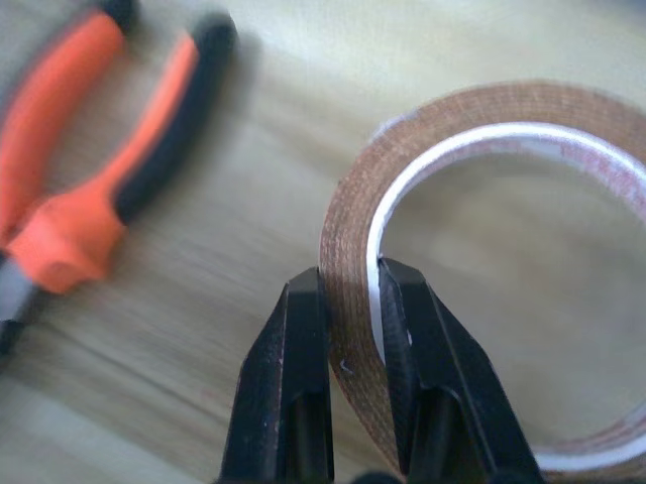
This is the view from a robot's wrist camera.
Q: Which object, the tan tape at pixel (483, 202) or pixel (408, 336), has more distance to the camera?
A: The tan tape at pixel (483, 202)
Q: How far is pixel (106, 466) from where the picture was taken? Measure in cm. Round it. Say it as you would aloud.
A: Eleven centimetres
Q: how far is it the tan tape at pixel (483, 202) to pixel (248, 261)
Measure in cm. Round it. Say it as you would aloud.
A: Eight centimetres
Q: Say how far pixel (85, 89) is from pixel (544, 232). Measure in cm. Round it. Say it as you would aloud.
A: Fifteen centimetres
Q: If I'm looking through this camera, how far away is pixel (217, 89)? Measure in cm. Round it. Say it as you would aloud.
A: Thirteen centimetres
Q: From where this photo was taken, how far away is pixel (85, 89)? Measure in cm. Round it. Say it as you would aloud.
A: Thirteen centimetres
